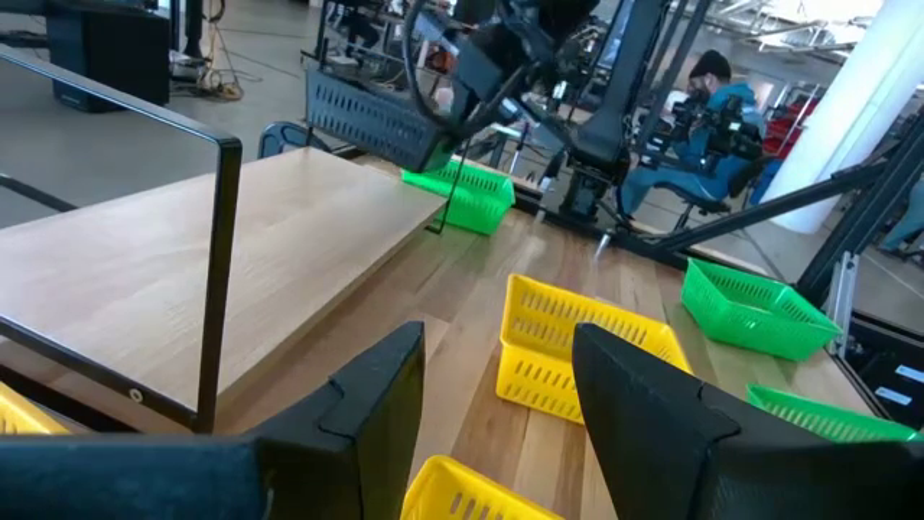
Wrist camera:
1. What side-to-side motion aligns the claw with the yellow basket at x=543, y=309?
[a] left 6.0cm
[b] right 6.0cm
[b]
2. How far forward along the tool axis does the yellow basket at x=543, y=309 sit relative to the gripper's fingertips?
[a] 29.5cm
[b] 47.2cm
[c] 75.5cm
[a]
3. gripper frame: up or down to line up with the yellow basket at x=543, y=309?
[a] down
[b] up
[a]
